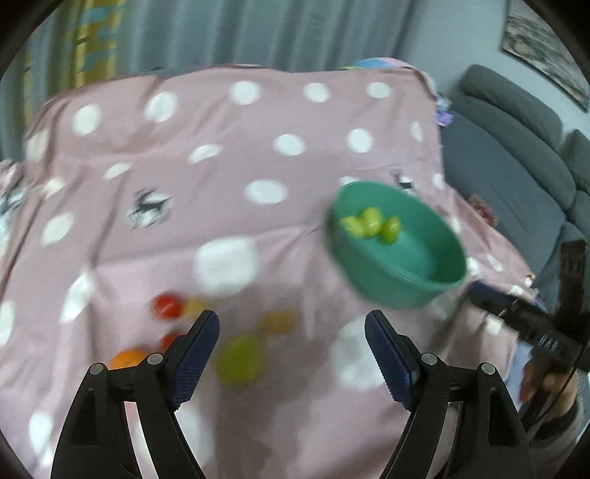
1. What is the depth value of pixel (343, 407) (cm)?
Pixel (343, 407) sits about 17.3 cm away.
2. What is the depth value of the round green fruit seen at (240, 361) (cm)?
The round green fruit seen at (240, 361) sits about 16.7 cm away.
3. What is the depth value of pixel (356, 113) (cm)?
Pixel (356, 113) sits about 53.1 cm away.
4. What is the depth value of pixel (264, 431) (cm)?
Pixel (264, 431) sits about 14.9 cm away.
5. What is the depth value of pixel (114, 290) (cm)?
Pixel (114, 290) sits about 18.8 cm away.
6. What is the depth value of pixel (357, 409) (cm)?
Pixel (357, 409) sits about 17.1 cm away.
